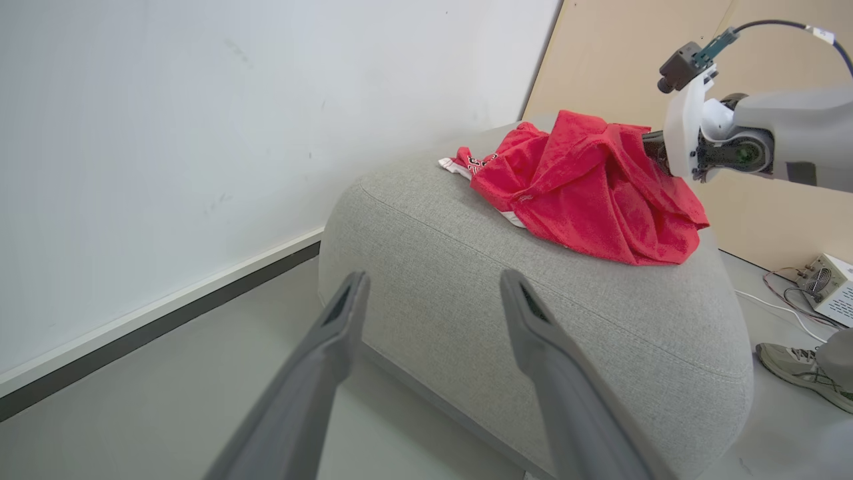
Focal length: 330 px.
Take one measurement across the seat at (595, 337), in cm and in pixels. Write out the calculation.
Actual size: about 52.0 cm
Edges: (335, 205), (747, 414)
Apparent size = sqrt((747 - 335)^2 + (414 - 205)^2) = 462 px
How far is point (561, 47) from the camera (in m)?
1.366
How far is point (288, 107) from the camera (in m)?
0.548
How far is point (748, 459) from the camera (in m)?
0.609
